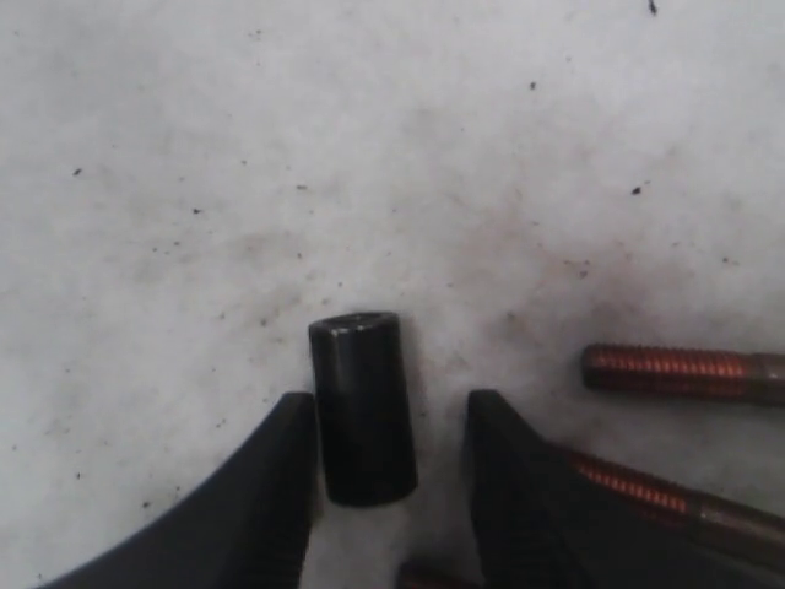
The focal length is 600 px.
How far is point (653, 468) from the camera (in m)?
0.118
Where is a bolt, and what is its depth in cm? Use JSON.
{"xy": [734, 377], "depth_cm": 10.7}
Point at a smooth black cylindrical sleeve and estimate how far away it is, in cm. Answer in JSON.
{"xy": [356, 349], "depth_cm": 10.8}
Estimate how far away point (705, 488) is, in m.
0.117
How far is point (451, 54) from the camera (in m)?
0.118
